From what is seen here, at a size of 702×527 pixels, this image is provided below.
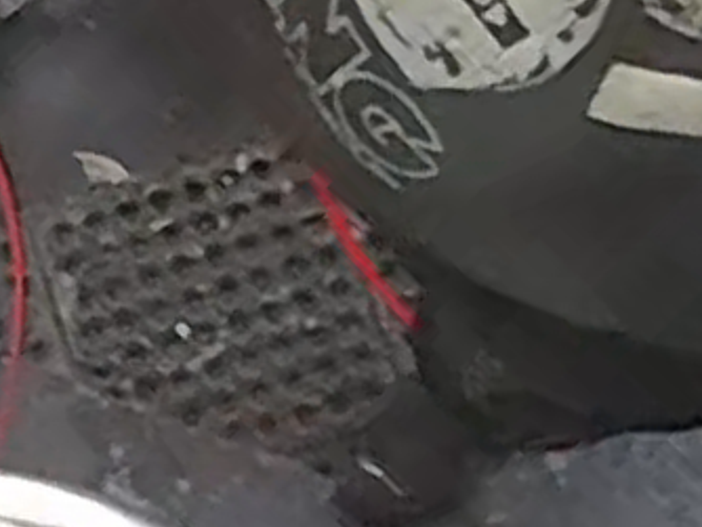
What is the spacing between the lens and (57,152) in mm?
1430

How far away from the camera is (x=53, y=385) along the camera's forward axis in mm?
1383

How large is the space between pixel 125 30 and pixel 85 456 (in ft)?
1.453

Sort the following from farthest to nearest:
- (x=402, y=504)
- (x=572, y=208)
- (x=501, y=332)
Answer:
1. (x=402, y=504)
2. (x=501, y=332)
3. (x=572, y=208)

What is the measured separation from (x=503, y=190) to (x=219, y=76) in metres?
1.045

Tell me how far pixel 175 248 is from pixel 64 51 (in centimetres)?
24.4

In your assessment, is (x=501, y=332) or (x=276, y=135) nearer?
(x=501, y=332)

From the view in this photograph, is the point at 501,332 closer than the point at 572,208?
No

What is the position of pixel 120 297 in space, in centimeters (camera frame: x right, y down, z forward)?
(-22.8, 3.4, 140.2)

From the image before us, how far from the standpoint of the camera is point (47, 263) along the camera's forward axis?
4.601ft

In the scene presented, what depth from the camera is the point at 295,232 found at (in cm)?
141.3

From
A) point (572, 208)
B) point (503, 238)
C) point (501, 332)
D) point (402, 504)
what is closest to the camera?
point (572, 208)

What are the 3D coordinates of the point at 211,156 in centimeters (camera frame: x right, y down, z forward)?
(-14.0, -10.7, 141.5)

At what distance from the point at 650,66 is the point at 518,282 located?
153 mm

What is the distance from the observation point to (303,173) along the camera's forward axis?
1.419 metres

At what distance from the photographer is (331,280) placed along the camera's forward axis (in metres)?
1.408

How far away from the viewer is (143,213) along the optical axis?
1.411m

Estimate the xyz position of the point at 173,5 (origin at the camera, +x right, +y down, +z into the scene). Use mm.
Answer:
(-179, -261, 1413)

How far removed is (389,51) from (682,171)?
92 millimetres

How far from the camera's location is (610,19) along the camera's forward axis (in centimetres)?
31.9

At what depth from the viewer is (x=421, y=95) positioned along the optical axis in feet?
1.261

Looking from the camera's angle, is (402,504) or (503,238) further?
(402,504)

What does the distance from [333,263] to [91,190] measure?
0.256 meters
